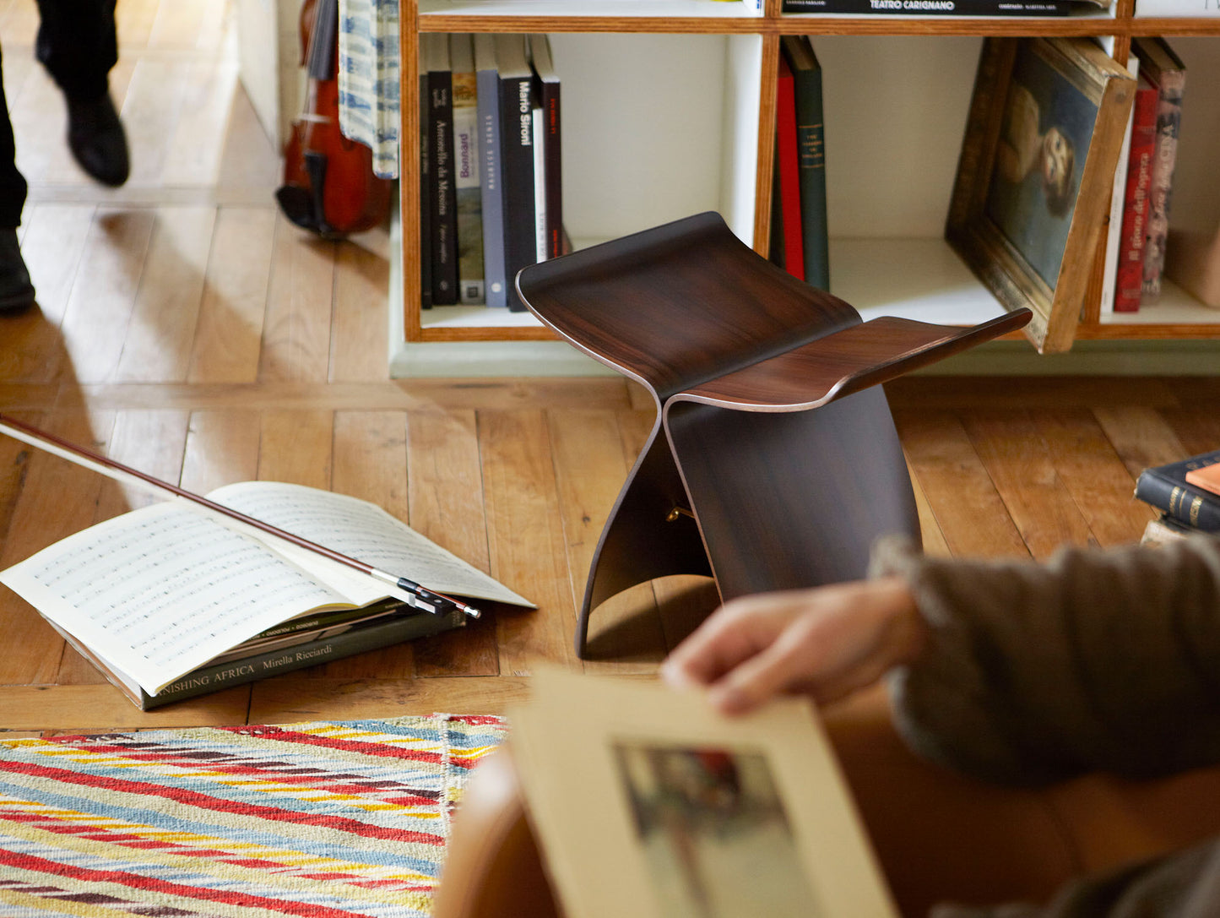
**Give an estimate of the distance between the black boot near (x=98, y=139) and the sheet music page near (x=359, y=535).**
0.92 metres.

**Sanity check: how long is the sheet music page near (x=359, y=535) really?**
0.30 metres.

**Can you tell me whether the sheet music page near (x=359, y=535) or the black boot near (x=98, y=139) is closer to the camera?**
The sheet music page.

